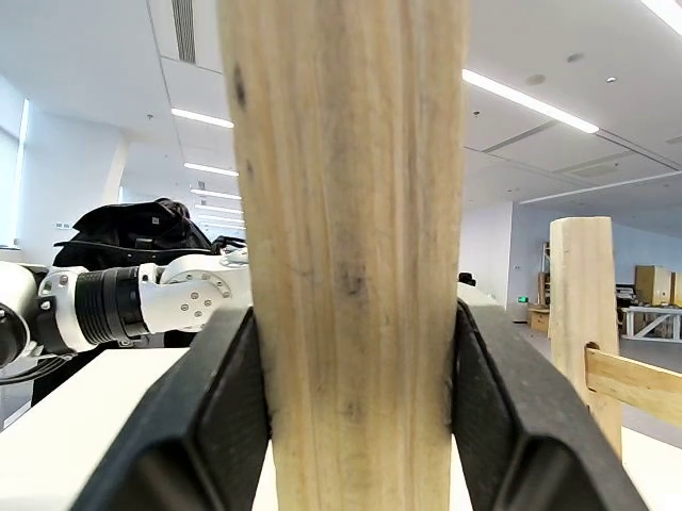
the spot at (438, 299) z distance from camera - 7.1 cm
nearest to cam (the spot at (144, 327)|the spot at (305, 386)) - The spot at (305, 386)
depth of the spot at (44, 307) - 26.0 cm
